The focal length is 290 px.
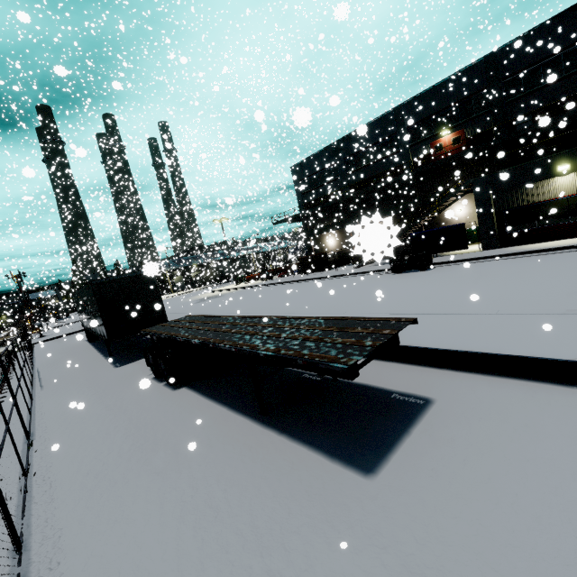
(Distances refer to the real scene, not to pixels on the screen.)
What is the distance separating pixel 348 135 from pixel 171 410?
35.7m

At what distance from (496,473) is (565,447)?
3.37ft

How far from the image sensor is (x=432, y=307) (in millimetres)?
10367

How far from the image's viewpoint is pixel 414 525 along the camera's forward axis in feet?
10.4

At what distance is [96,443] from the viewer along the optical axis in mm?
6094

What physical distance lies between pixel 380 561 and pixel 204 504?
2274 mm

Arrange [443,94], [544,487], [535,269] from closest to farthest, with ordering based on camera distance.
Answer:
[544,487], [535,269], [443,94]

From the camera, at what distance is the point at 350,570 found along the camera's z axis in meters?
2.79

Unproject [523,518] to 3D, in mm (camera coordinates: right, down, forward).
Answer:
(2429, 2383, 2984)

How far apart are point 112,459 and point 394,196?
33.4 m

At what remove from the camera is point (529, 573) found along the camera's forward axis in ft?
8.32

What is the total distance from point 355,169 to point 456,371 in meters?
33.0

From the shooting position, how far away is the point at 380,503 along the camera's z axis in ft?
11.5

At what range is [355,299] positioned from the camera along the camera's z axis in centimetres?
1478

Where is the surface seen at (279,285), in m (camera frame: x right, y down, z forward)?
(-0.93, -0.34, 31.28)

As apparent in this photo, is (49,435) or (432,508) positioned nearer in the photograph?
(432,508)

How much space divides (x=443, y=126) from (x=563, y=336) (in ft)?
93.7

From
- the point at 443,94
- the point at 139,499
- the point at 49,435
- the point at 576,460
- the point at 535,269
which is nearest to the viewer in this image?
the point at 576,460

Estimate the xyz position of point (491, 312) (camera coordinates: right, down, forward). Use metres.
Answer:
(5.44, 0.64, 7.73)

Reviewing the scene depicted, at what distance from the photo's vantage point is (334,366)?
394cm

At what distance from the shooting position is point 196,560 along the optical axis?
120 inches

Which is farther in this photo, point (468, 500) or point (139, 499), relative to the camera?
point (139, 499)

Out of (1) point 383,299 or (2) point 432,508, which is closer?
(2) point 432,508
